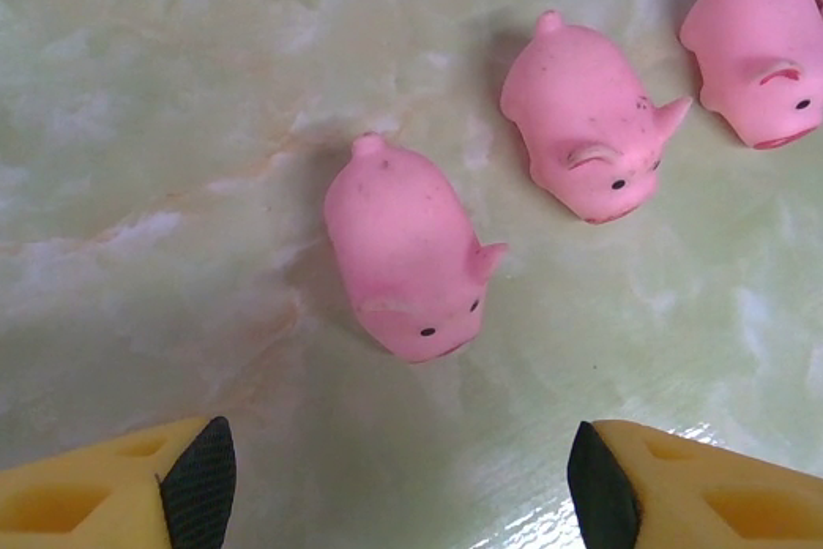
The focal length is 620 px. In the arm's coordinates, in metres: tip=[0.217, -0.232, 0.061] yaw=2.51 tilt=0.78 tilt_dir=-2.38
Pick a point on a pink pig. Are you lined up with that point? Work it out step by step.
Pink pig: pixel (413, 261)
Where the gripper would land if lowered vertically: (369, 399)
Error right in the image ≈ 0.005 m
Error up in the image ≈ 0.027 m
Image right, in the arm's axes = (cos(yaw), sin(yaw)) = (cos(2.51), sin(2.51)) = (-0.807, 0.590)
Image up, in the arm's axes = (-sin(yaw), cos(yaw)) = (-0.590, -0.807)
Move = error right * image right + error up * image up = 0.005 * (-0.807, 0.590) + 0.027 * (-0.590, -0.807) = (-0.020, -0.019) m
Target = tip + move = (0.217, -0.232) + (-0.020, -0.019) = (0.197, -0.251) m
Distance to move = sqrt((-0.020)^2 + (-0.019)^2) = 0.028 m
Lined up (within 0.02 m)? 0.028 >= 0.02, so no
